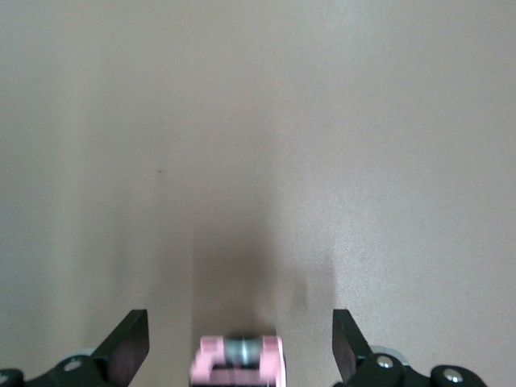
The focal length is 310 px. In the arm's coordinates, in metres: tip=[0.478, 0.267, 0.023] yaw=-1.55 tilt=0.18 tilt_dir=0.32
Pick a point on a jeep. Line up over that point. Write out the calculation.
Jeep: pixel (237, 360)
Where the gripper would land: (245, 303)
Error right in the image ≈ -0.004 m
Error up in the image ≈ -0.025 m
Image right, in the arm's axes = (cos(yaw), sin(yaw)) = (cos(-1.55), sin(-1.55)) = (0.021, -1.000)
Image up, in the arm's axes = (-sin(yaw), cos(yaw)) = (1.000, 0.021)
Move = error right × image right + error up × image up = -0.004 × (0.021, -1.000) + (-0.025) × (1.000, 0.021) = (-0.025, 0.003) m
New position = tip + move = (0.478, 0.267) + (-0.025, 0.003) = (0.453, 0.270) m
Distance to move = √((-0.025)² + 0.003²) = 0.025 m
Already lined up (within 0.02 m)? 0.025 ≥ 0.02, so no
